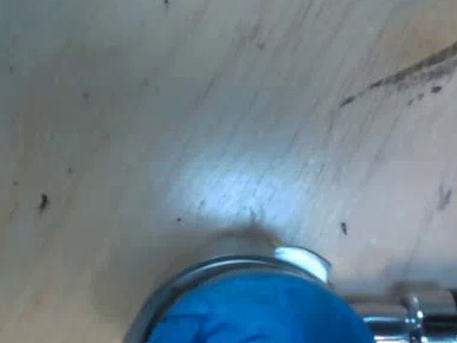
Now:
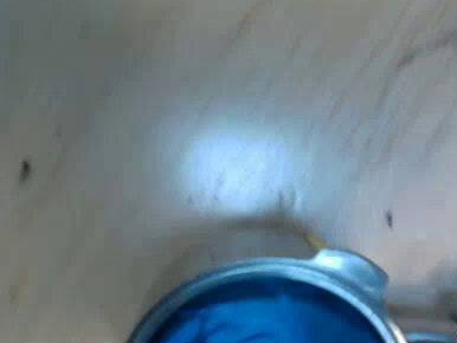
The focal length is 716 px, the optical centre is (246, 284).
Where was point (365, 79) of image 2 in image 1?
[315, 116]
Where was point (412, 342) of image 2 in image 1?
[368, 324]
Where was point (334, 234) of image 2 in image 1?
[298, 241]
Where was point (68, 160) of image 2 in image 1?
[78, 191]
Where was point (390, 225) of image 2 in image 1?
[345, 232]
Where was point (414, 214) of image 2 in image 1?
[364, 223]
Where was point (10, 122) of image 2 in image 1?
[31, 163]
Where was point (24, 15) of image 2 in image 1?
[40, 79]
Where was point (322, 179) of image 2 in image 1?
[285, 197]
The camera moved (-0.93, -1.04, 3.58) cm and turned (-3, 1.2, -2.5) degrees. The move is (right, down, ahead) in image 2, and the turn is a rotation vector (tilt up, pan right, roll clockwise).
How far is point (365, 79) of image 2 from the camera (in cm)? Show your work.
Match in image 1: (315, 116)
Lens distortion: small
Corrected for the turn = (315, 116) rotated by (3, -1.2, 2.5) degrees = (309, 79)
Disparity in x = 309 - 365 = -56 px
Pixels from centre = 309 - 246 = 63 px
Depth = (focal length * move right - pixels from centre * move ahead) / disparity = (716 * (-0.93) - 63 * 3.58) / (-56) = (-665.88 - 225.54) / (-56) = -891.42 / (-56) = 15.9 cm
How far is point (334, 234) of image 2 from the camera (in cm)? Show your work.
Match in image 1: (298, 241)
Lens distortion: small
Corrected for the turn = (298, 241) rotated by (3, -1.2, 2.5) degrees = (286, 205)
Disparity in x = 286 - 334 = -48 px
Pixels from centre = 286 - 246 = 40 px
Depth = (focal length * move right - pixels from centre * move ahead) / disparity = (716 * (-0.93) - 40 * 3.58) / (-48) = (-665.88 - 143.2) / (-48) = -809.08 / (-48) = 16.9 cm
